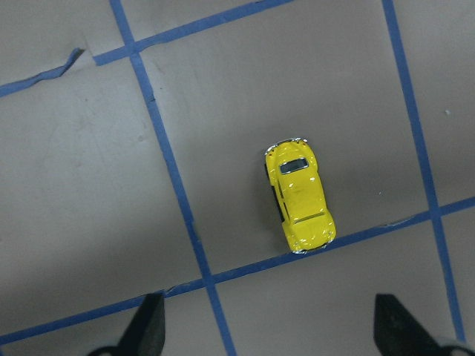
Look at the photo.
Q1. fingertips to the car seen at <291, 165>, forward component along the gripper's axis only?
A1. 6.3 inches

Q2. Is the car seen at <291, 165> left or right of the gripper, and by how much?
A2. Right by 1.4 inches

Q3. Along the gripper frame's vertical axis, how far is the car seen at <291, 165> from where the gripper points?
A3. Up by 2.1 inches

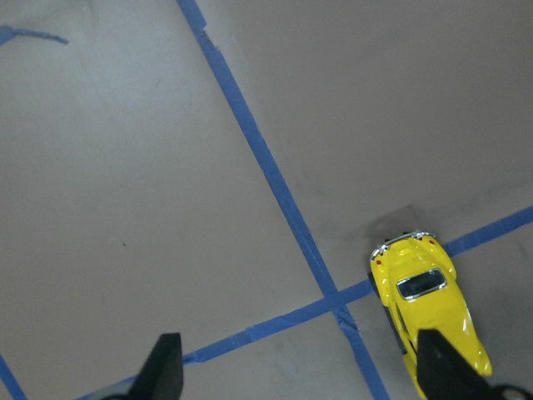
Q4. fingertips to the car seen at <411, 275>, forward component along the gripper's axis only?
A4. 2.6 inches

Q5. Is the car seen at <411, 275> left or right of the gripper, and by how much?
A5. Right by 2.8 inches

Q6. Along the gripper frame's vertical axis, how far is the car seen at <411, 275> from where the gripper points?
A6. Up by 0.3 inches

